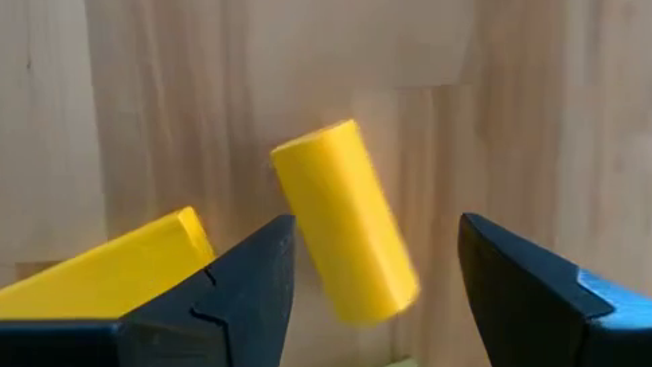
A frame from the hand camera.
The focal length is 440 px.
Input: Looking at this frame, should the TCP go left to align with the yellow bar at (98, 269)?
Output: Yes.
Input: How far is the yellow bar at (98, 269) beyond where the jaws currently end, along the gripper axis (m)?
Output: 0.025 meters.
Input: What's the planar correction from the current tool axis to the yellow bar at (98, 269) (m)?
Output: 0.092 meters left and 0.030 meters down.
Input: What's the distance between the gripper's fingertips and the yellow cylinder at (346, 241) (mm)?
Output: 21 millimeters.
